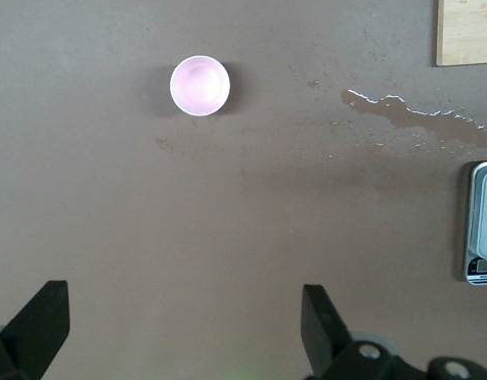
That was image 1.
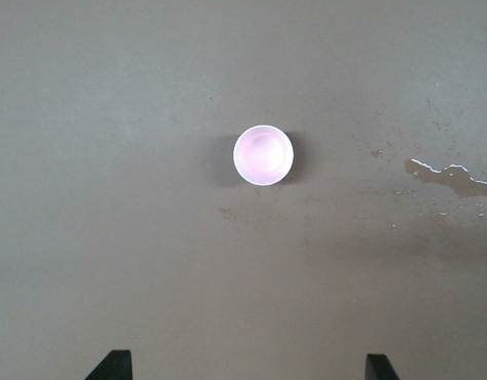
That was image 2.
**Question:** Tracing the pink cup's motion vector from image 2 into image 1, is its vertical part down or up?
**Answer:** up

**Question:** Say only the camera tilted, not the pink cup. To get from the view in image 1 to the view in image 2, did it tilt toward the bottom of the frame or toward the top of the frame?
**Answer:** toward the top of the frame

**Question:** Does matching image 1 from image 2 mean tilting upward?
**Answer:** no

